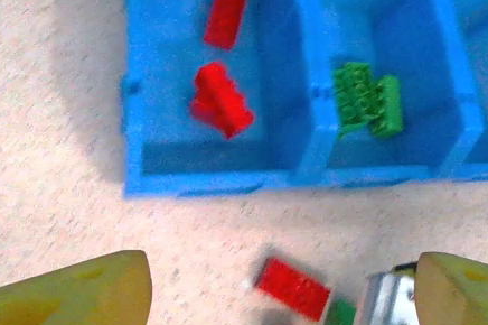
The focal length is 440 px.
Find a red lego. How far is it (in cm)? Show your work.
Location: (283, 282)
Endpoints: (263, 270), (323, 307)
Span in pixels = sqrt((323 - 263)**2 + (307 - 270)**2) = 70 px
Actual span ~ 6.5 cm
Distance from the camera = focal length * actual span / span in pixels = 440 * 6.5 / 70 = 40.9 cm
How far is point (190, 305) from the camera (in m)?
0.375
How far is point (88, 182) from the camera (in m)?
0.379
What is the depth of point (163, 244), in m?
0.383
